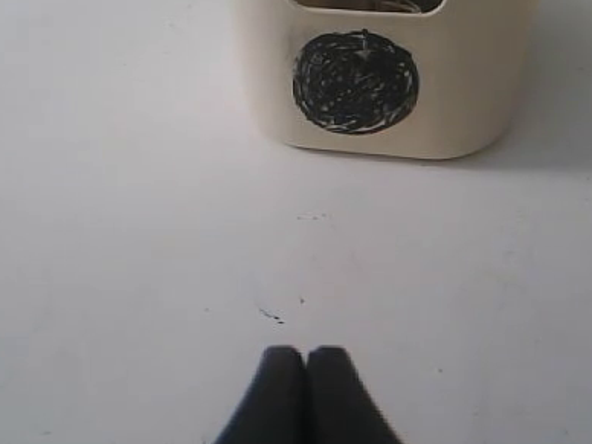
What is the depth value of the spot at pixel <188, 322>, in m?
Approximately 0.335 m.
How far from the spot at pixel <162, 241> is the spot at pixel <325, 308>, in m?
Approximately 0.095 m.
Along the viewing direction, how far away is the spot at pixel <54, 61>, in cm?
Approximately 53.7 cm.
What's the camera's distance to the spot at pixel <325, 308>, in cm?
Approximately 33.8 cm.
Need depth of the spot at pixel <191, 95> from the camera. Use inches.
Approximately 19.4 in.
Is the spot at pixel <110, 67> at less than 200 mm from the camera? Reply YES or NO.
NO.
